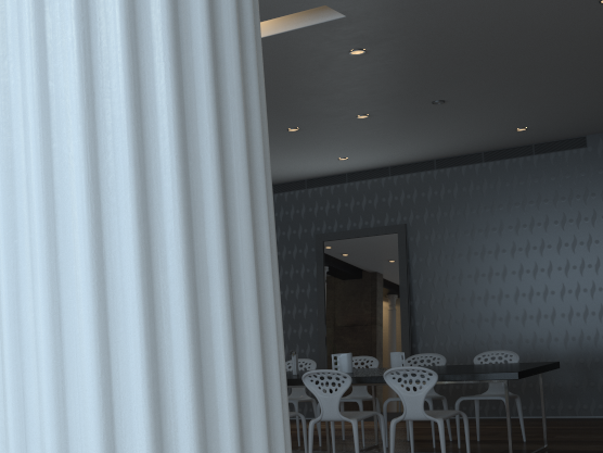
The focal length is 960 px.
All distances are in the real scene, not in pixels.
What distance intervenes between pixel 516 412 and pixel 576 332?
1101mm

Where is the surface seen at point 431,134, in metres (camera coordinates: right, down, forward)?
(1.29, -0.91, 9.76)

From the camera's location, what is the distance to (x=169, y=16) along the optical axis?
1.52 feet

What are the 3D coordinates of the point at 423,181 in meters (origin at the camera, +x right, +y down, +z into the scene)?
(1.42, -0.51, 11.36)

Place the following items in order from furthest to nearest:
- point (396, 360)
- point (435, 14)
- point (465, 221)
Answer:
point (465, 221) → point (396, 360) → point (435, 14)

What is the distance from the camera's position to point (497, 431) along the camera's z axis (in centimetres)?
955

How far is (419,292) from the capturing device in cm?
1130

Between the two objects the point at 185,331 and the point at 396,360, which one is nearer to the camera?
the point at 185,331

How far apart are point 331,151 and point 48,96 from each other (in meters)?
9.90

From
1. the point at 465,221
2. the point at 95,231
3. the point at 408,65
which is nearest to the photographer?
the point at 95,231

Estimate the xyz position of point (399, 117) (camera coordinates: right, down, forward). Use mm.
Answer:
(884, -975, 8856)

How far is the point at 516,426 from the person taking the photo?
390 inches

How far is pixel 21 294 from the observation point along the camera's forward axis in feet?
1.46

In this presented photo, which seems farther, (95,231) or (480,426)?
(480,426)

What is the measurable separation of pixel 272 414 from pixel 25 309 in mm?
136

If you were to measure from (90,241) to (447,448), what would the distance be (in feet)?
27.9

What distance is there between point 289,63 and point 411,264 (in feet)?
16.7

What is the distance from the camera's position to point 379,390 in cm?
1128

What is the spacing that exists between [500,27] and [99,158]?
6.14m

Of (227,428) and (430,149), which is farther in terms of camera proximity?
(430,149)

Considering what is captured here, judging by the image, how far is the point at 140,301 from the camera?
438 mm

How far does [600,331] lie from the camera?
10288 millimetres

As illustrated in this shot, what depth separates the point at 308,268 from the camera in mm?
12043
